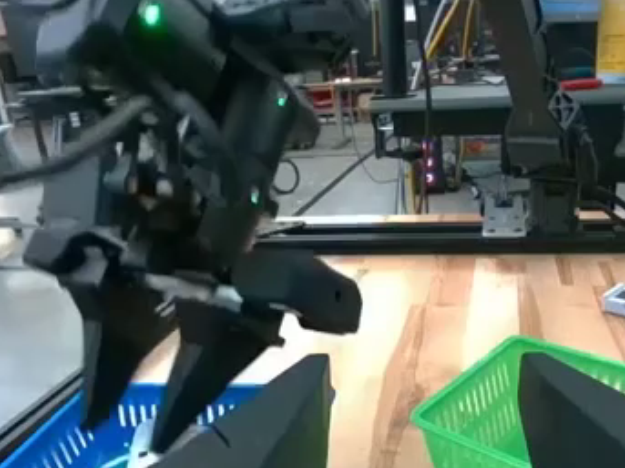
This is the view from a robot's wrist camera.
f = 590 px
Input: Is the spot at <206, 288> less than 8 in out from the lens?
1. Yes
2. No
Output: 2
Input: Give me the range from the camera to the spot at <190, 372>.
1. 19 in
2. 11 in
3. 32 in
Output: 2
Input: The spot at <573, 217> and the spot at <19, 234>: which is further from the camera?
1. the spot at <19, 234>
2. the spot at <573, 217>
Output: 1
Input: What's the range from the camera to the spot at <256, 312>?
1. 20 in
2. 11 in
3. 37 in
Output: 2
